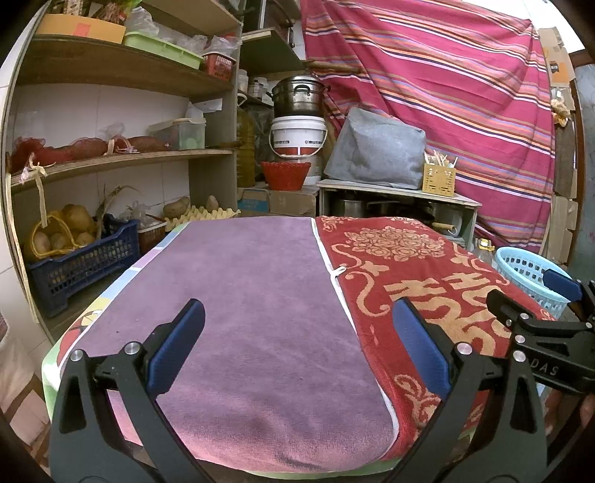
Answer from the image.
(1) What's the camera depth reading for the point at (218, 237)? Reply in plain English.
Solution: The point at (218, 237) lies at roughly 505 mm from the camera.
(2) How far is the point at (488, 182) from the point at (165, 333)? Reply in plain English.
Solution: The segment joining the point at (488, 182) and the point at (165, 333) has a length of 1565 mm.
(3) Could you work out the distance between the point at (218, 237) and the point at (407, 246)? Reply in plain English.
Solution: The estimated distance from the point at (407, 246) to the point at (218, 237) is 425 mm.
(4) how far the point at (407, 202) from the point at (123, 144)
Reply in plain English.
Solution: distance from the point at (407, 202) to the point at (123, 144) is roughly 1239 mm
